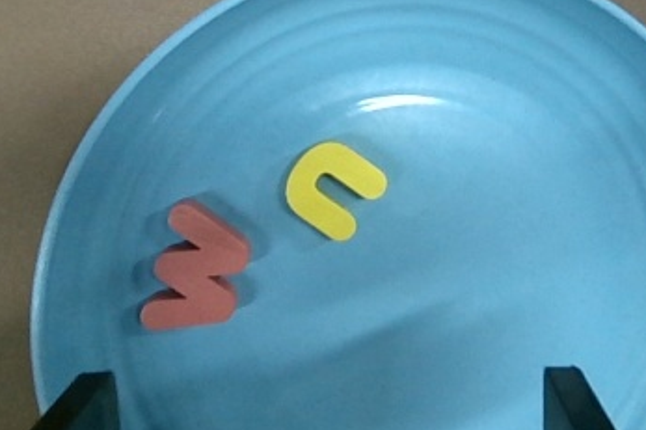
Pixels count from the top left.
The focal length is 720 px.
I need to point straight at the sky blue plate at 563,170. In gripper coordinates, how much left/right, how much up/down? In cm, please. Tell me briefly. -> Shift 6.5 centimetres right and 3.8 centimetres up.
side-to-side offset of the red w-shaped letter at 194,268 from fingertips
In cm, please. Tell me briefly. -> Estimate: 3.9 centimetres left.
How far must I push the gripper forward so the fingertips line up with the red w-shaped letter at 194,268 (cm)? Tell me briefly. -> Roughly 3.3 centimetres.
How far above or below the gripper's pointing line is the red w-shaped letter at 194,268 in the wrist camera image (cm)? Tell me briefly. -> Target offset 1.5 centimetres up.
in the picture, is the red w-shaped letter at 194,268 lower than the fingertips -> No.
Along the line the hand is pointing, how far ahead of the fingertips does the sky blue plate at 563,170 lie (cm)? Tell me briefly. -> 5.3 centimetres forward.
